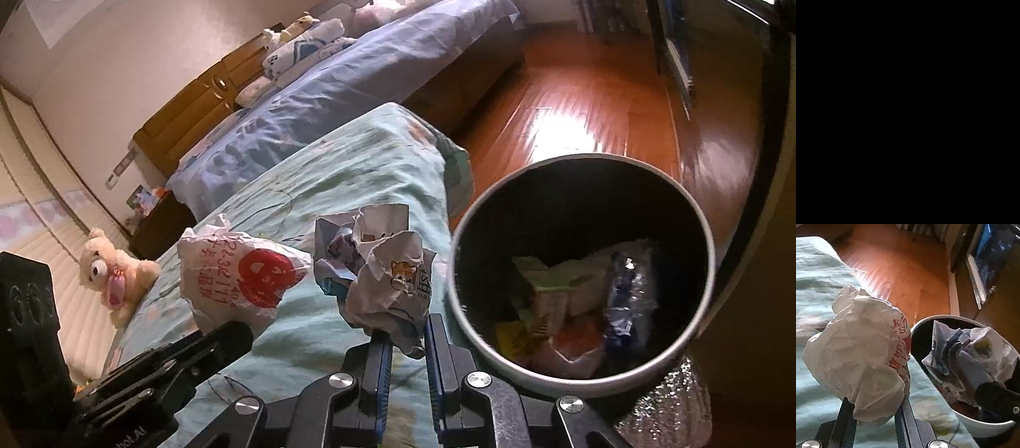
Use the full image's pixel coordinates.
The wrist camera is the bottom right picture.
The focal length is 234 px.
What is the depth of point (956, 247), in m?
1.374
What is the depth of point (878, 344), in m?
0.098
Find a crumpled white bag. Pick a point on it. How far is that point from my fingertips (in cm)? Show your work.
Where the fingertips would meet: at (873, 405), depth ≈ 13.1 cm
Crumpled white bag: at (860, 356), depth ≈ 9.8 cm
Forward = object depth − fingertip depth = 9.8 − 13.1 = -3.3 cm
Right of the fingertips ≈ -0.5 cm
Down from the fingertips ≈ -3.0 cm
Total distance = √(forward² + right² + down²) = √((-3.3)² + (-0.5)² + (-3.0)²) = 4.5 cm
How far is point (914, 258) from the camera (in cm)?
172.4
